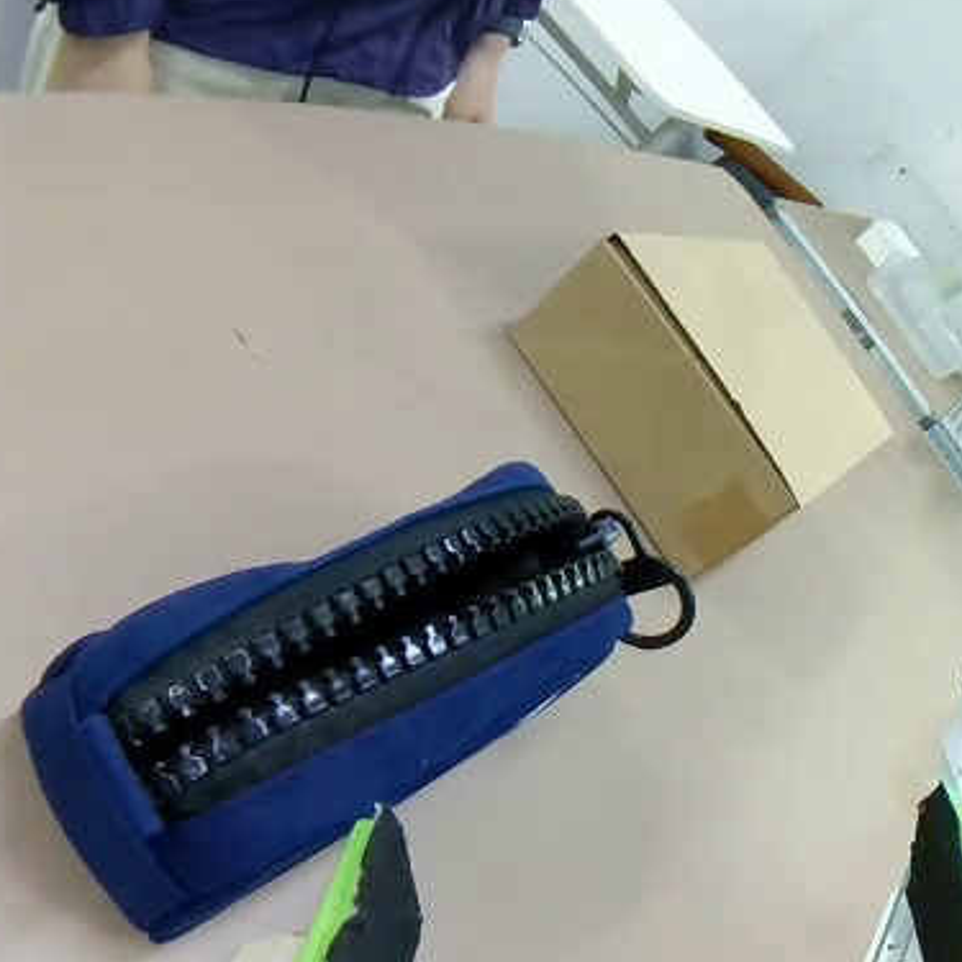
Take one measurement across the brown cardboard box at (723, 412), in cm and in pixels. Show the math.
True span ~ 17.6 cm
Edges: (605, 243), (792, 510)
Apparent span = sqrt((792 - 605)**2 + (510 - 243)**2) = 326 px
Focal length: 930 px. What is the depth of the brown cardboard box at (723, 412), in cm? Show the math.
Depth = focal length * true span / apparent span = 930 * 17.6 / 326 = 50.2 cm
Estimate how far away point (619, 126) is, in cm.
135.8
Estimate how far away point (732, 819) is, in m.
0.448
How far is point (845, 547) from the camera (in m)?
0.723
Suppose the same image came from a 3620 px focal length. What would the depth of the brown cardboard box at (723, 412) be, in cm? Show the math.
Depth = focal length * true span / apparent span = 3620 * 17.6 / 326 = 195.4 cm
